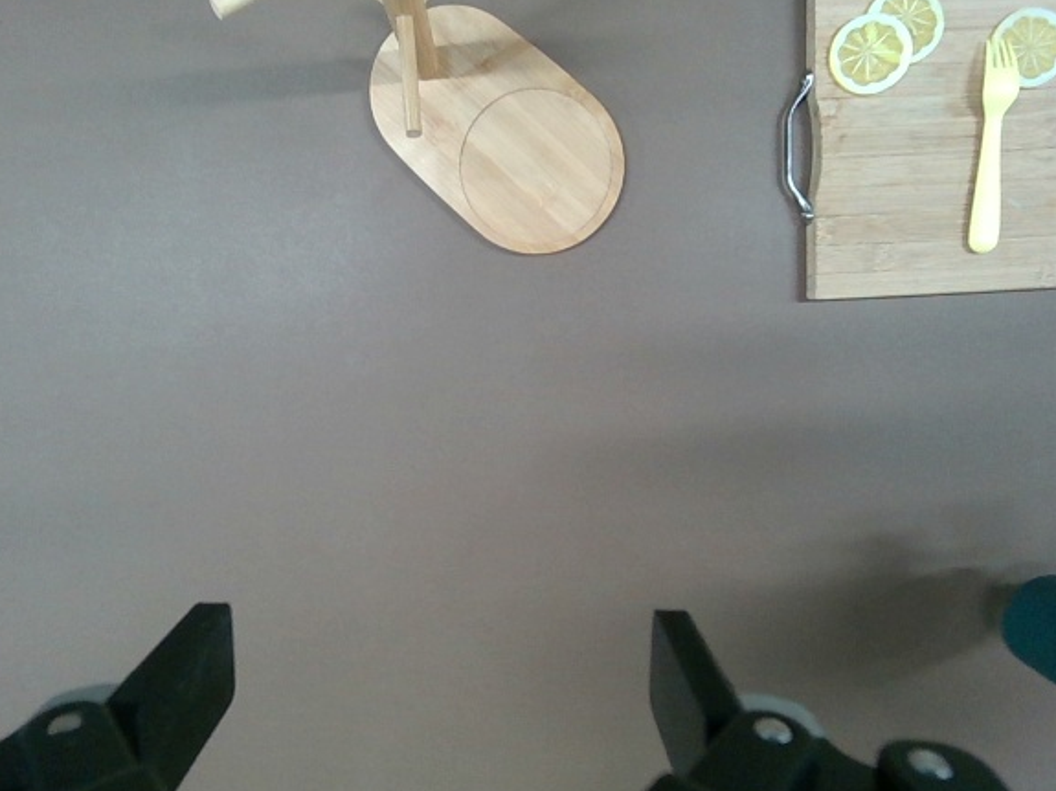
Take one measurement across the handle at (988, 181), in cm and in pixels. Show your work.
True size ≈ 10.2 cm
Edges: (982, 253), (995, 118)
Apparent size = √((995 − 982)² + (253 − 118)²) = 136 px
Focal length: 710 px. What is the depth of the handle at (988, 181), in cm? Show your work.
Distance from the camera = focal length × true size ÷ apparent size = 710 × 10.2 ÷ 136 = 53.2 cm
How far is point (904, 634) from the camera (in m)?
0.613
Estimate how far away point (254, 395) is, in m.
0.587
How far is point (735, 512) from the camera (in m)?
0.601
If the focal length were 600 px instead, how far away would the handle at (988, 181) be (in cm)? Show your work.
Distance from the camera = focal length × true size ÷ apparent size = 600 × 10.2 ÷ 136 = 45.0 cm
